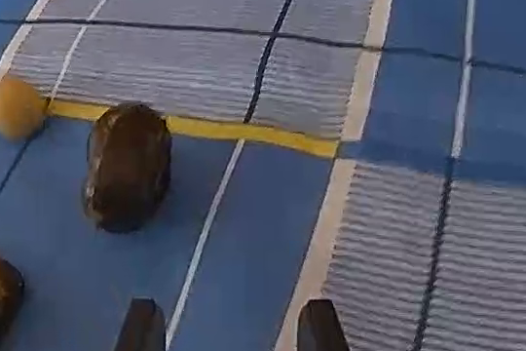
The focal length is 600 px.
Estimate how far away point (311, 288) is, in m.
0.184
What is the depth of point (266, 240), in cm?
19.7
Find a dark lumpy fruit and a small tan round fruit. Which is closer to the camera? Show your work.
Dark lumpy fruit: at (131, 142), depth ≈ 18.8 cm
Small tan round fruit: at (12, 107), depth ≈ 24.5 cm
Compare the depths: 18.8 < 24.5
Closer to the camera: dark lumpy fruit
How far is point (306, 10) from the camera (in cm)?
24.9
